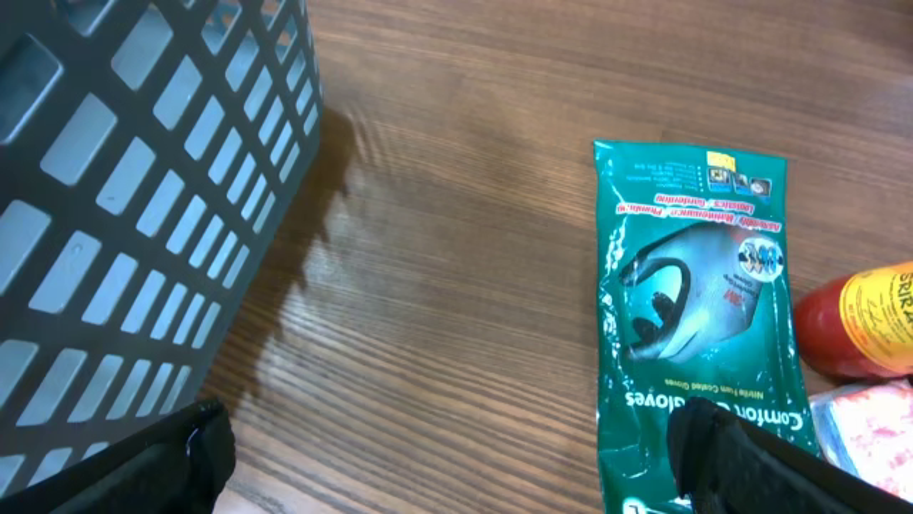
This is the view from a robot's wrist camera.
Q: Suppose the teal packet at (695, 306) stays put and the red bottle at (853, 314) gets nudged away from it. Seen from the camera, does the red bottle at (853, 314) slide left or right?
A: right
Q: Suppose the picture is mirrored left-to-right. Is the red bottle at (853, 314) then to the left or right of the teal packet at (695, 306)?
A: left
